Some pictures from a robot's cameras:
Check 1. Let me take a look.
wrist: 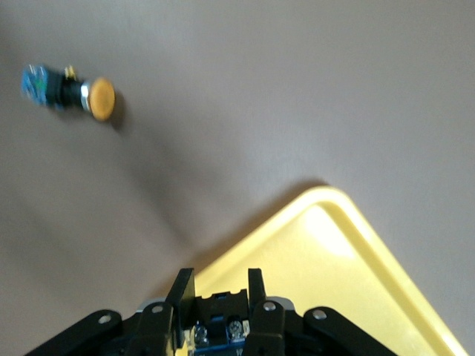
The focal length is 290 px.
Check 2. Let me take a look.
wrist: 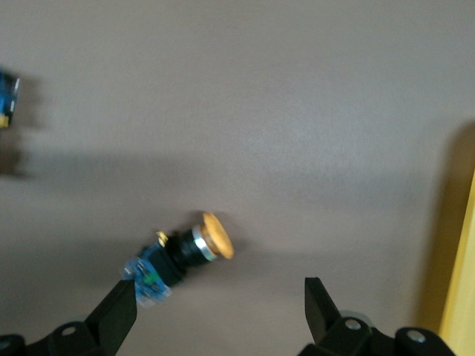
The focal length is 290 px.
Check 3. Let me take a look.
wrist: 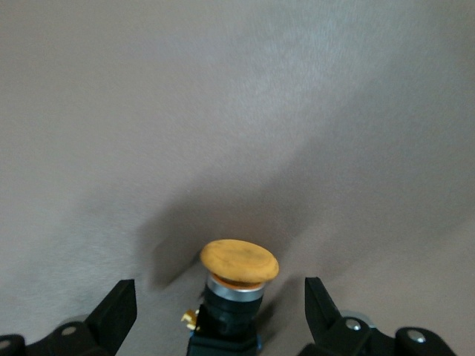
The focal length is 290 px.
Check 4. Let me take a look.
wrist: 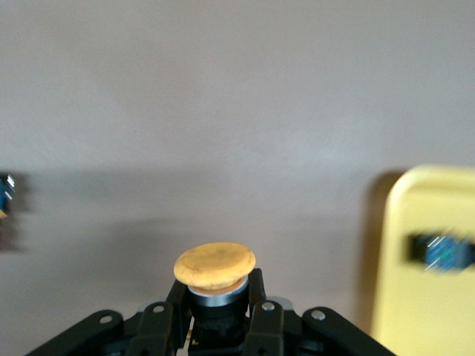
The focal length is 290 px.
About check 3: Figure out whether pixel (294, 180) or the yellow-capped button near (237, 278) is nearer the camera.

yellow-capped button near (237, 278)

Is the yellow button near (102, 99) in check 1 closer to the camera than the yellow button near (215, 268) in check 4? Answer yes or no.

No.

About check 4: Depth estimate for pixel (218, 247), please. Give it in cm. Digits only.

14.7

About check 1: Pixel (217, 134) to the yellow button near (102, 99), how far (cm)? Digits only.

11.7

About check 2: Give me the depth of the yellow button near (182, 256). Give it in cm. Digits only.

20.6

